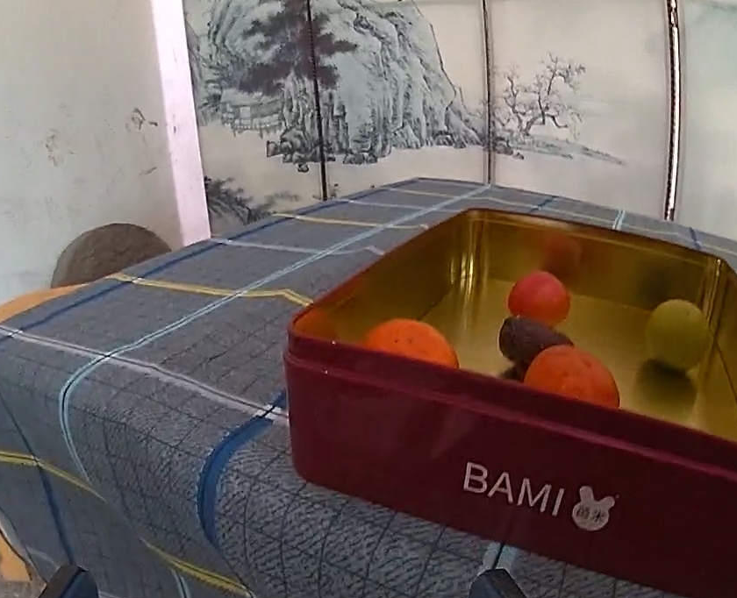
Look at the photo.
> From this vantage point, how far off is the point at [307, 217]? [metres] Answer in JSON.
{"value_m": 0.569}
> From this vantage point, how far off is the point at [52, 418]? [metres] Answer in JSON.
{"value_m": 0.233}
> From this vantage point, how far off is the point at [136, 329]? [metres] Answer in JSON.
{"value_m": 0.295}
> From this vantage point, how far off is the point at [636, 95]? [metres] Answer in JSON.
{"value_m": 0.941}
